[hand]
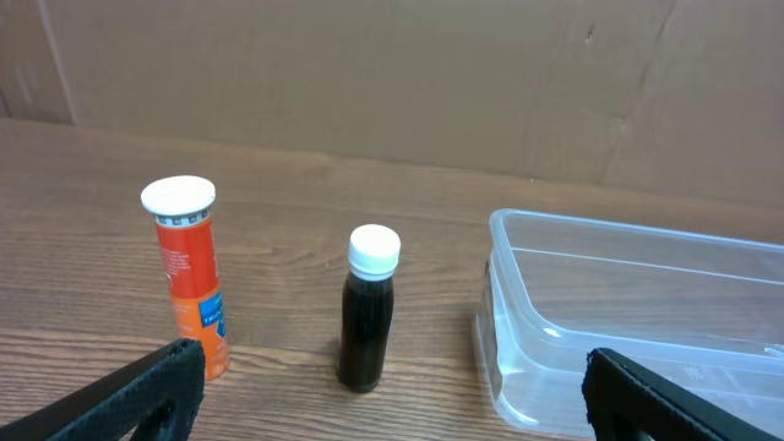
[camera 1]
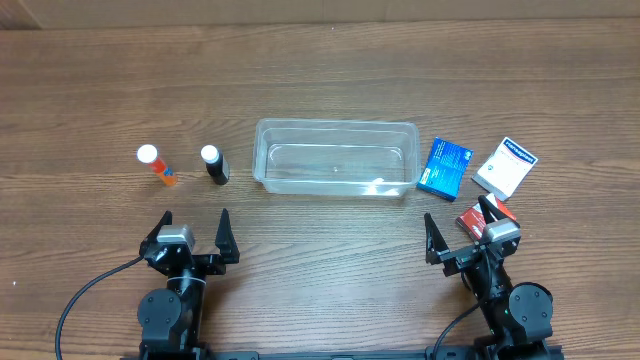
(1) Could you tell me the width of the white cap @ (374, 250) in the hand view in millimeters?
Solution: 28 millimetres.
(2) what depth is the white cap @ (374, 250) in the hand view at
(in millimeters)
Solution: 222 millimetres.
